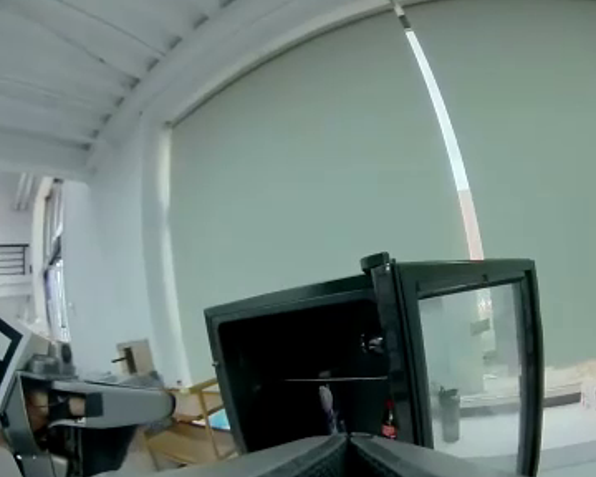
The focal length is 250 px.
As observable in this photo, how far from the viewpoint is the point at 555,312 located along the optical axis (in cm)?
62.0

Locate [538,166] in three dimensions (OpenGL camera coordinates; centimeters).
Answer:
(93.9, 36.5, -75.4)

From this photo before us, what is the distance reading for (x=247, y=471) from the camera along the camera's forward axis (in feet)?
0.193

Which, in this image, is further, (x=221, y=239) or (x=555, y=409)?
(x=221, y=239)

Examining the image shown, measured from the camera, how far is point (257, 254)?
52.99 inches

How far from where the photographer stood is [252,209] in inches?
55.50

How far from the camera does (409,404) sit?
0.201 m

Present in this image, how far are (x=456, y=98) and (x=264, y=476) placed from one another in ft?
4.484

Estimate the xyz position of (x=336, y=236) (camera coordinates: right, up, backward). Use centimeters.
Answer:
(17.4, 1.4, -114.1)

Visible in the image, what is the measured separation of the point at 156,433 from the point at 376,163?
1.872 meters

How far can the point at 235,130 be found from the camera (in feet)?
5.216

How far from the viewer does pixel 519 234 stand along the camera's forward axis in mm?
756

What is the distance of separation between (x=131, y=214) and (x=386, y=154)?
168.8cm

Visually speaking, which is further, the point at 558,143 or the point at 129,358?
the point at 129,358

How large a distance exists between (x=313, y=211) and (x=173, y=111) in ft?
5.017

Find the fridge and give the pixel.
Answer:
(318,368)

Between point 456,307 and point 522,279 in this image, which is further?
point 522,279

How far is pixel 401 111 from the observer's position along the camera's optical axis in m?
1.093
